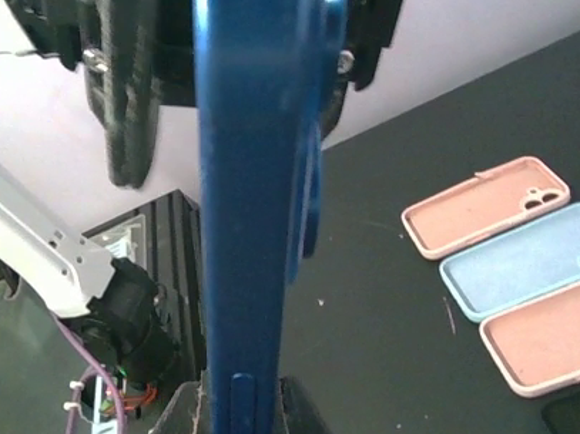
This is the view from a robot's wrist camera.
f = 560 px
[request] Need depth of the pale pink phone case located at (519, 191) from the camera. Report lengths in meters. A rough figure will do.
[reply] I'd say 0.56 m.
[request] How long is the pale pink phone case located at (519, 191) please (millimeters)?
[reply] Maybe 154 mm.
